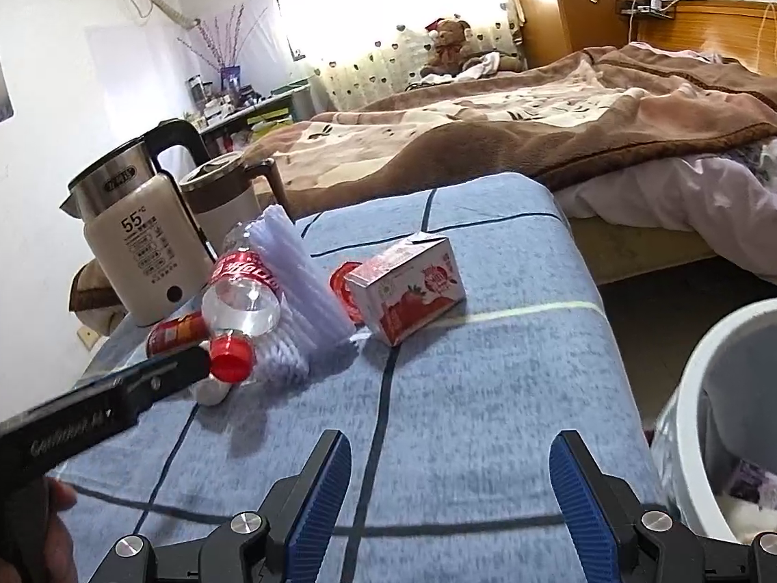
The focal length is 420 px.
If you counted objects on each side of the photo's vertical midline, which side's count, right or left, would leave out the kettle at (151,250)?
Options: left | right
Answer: right
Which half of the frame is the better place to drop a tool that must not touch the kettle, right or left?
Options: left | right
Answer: right
